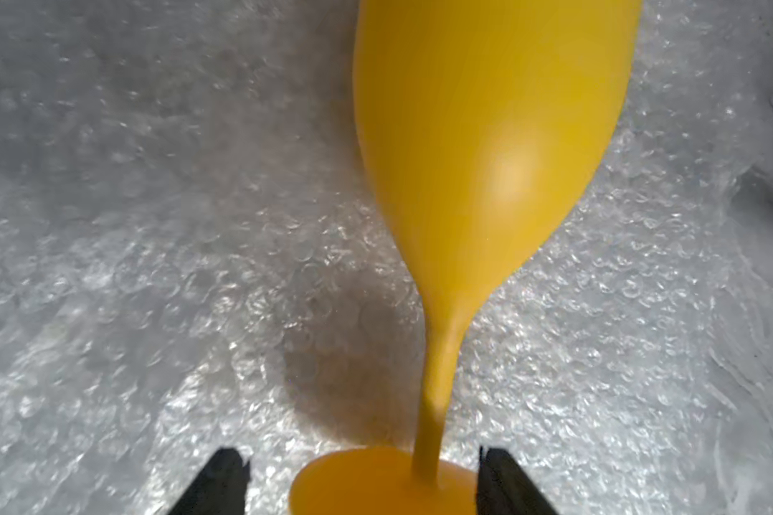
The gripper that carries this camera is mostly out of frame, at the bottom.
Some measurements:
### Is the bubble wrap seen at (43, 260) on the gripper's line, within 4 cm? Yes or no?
no

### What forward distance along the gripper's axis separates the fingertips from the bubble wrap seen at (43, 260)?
6.7 cm

